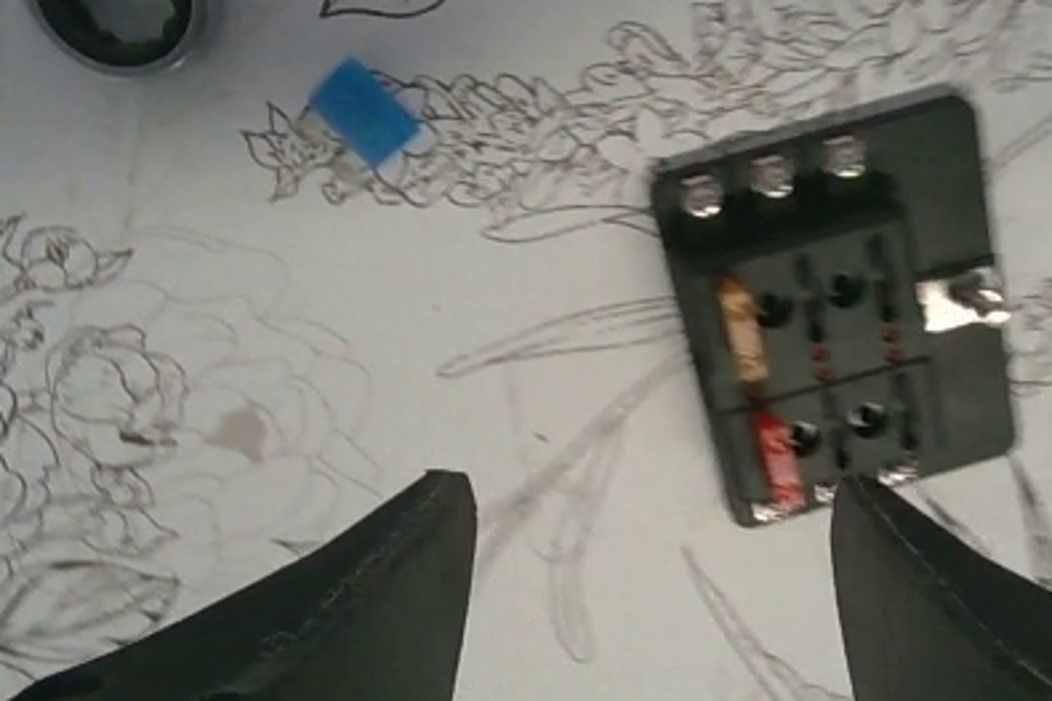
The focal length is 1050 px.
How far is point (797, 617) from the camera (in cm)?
26.3
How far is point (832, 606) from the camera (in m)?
0.263
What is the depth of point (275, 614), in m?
0.091
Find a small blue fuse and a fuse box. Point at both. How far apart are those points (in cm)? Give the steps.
Small blue fuse: at (366, 113), depth ≈ 20.3 cm
Fuse box: at (834, 307), depth ≈ 21.1 cm
Gap in the image plane ≈ 10.0 cm
Depth gap = 21.1 - 20.3 = 0.8 cm
Total distance = sqrt(gap in the image plane^2 + depth gap^2) = sqrt(10.0^2 + 0.8^2) = 10.0 cm
